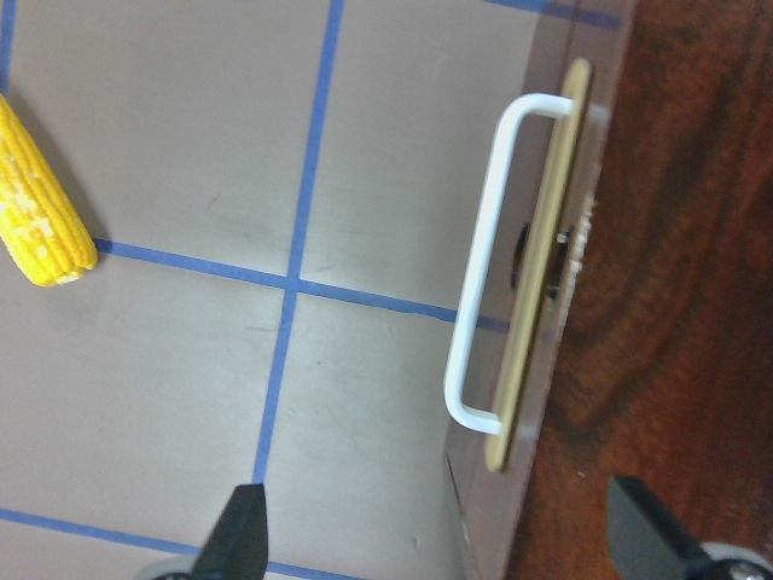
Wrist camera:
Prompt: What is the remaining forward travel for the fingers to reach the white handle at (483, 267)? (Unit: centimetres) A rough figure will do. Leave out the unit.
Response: 14

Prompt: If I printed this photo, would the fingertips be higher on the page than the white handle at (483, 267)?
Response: no

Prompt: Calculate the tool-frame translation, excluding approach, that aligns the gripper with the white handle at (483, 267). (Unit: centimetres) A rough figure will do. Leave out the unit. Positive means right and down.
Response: 4, -5

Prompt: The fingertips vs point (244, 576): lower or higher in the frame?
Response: higher

